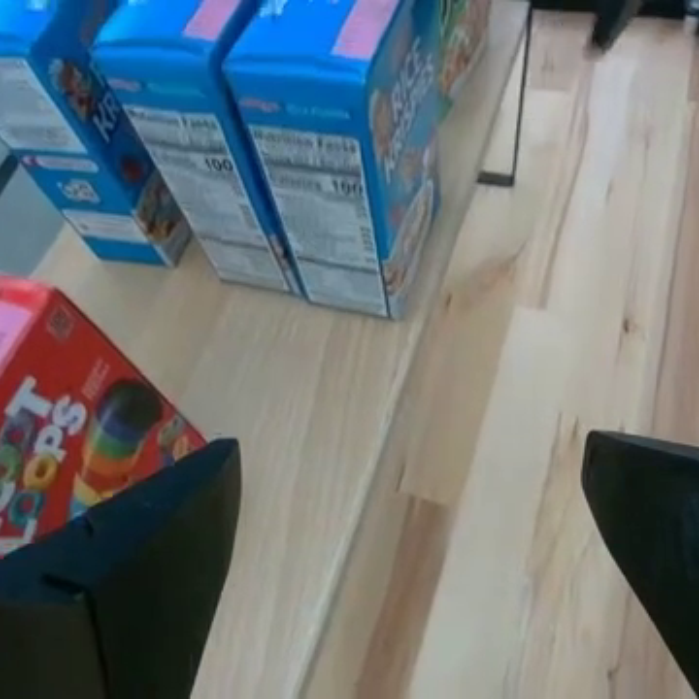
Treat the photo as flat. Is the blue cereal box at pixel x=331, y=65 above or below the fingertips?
above

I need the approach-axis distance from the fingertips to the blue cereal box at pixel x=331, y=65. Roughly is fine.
4 inches

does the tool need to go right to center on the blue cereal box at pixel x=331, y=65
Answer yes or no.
no

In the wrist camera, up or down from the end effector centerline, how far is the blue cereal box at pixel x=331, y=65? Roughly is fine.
3 inches up

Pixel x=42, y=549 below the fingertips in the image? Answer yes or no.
yes

